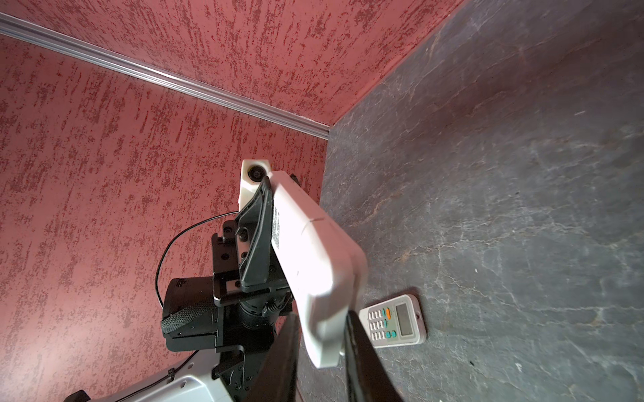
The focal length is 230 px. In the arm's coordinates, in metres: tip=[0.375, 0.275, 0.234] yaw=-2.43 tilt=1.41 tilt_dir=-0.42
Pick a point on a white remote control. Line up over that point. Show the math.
White remote control: at (392, 320)
Going straight down, the gripper lands at: (315, 324)
Error right in the picture ≈ -0.198 m (measured parallel to the ground, though from here the point appears right of the landing spot)
Error up in the picture ≈ 0.043 m
Picture right, in the arm's axes = (cos(yaw), sin(yaw)) = (cos(-2.43), sin(-2.43)) = (-0.757, -0.653)
Picture up, in the arm's axes = (-sin(yaw), cos(yaw)) = (0.653, -0.757)
Move = error right × picture right + error up × picture up = -0.198 × (-0.757, -0.653) + 0.043 × (0.653, -0.757) = (0.178, 0.097) m
New position = tip + move = (0.375, 0.275) + (0.178, 0.097) = (0.553, 0.372) m
Distance to move = √(0.178² + 0.097²) = 0.203 m
Already lined up (within 0.02 m)? 0.203 ≥ 0.02, so no
